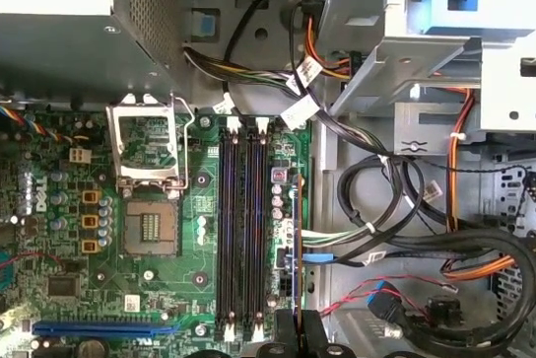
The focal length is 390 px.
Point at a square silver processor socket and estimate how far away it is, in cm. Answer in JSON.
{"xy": [149, 227], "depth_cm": 29.3}
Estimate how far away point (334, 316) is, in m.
0.296
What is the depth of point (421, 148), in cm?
25.1
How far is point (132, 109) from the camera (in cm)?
26.9
